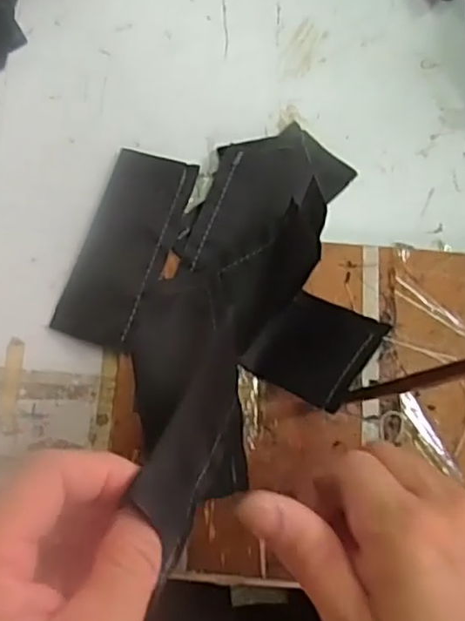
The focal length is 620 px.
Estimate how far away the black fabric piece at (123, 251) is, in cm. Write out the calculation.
Edge pixels: (163, 157), (86, 343)
Actual span ≈ 11.7 cm
Span in pixels = √((163 - 86)² + (343 - 157)²) = 201 px
Depth = focal length × actual span / span in pixels = 620 × 11.7 / 201 = 36.1 cm
